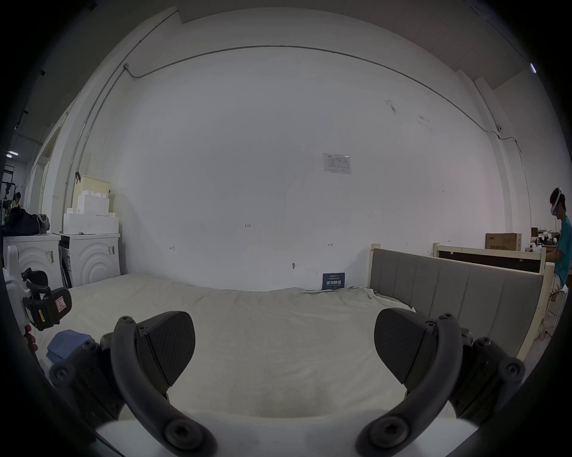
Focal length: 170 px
farther from viewpoint the spot at [273, 367] vs the spot at [203, 190] - The spot at [203, 190].
farther from viewpoint the spot at [350, 133] vs the spot at [274, 321] - The spot at [350, 133].
camera-to-spot at [156, 198] distance - 1.18m.
the spot at [267, 216] z distance from camera - 1.22m.
distance camera to the spot at [221, 190] - 1.21m.
